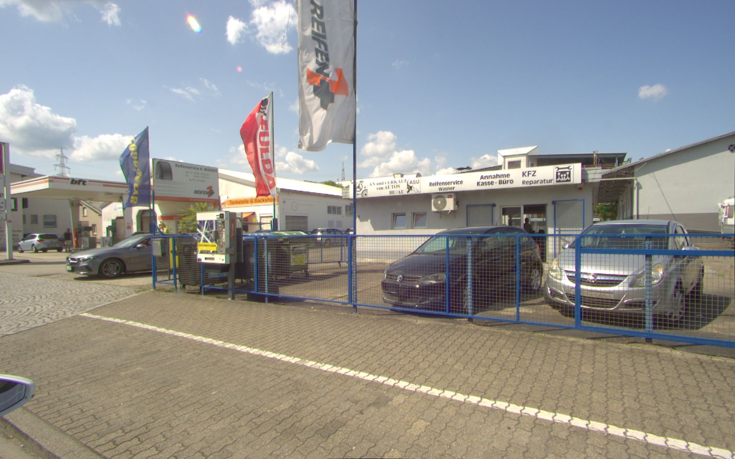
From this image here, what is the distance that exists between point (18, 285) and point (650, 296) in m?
14.4

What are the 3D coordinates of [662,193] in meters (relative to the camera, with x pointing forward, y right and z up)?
(26.95, 21.10, 2.97)

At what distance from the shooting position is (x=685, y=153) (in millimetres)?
26215

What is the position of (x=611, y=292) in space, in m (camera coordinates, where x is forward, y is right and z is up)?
(5.10, 3.31, -0.73)

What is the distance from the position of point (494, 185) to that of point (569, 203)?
253 centimetres

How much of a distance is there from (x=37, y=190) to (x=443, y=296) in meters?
31.0

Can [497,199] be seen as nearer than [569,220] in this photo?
No

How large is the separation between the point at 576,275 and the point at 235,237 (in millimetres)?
6083

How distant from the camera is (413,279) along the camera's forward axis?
618cm

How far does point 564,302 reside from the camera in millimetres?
5597

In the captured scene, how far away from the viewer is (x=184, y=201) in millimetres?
10157

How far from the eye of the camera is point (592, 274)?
5321mm

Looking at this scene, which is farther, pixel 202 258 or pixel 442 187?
pixel 442 187

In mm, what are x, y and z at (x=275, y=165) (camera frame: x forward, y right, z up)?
(13122, -3251, 2370)

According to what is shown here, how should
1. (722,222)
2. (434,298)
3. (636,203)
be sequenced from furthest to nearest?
(636,203) → (722,222) → (434,298)

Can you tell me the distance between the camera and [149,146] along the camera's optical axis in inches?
676

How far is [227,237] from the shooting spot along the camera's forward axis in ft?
24.8

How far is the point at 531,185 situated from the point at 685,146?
21346 millimetres

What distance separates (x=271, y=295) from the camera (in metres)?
7.30

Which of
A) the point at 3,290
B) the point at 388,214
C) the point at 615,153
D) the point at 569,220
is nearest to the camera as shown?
the point at 3,290

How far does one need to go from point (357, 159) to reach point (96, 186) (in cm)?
2721

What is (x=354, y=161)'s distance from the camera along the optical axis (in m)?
6.26
